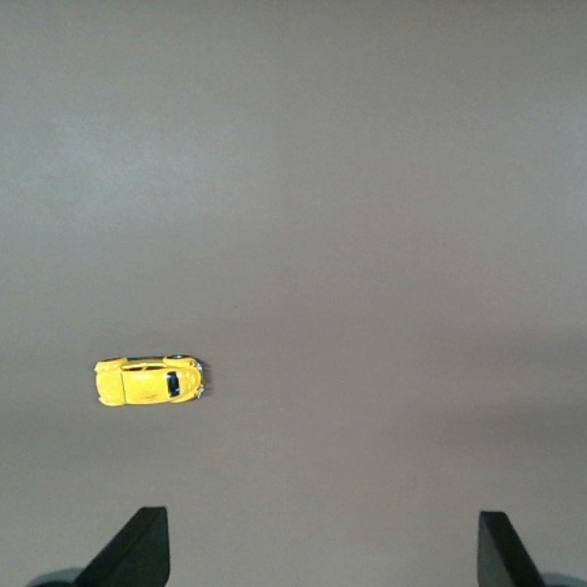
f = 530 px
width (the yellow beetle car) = 0.046 m
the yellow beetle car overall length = 0.107 m
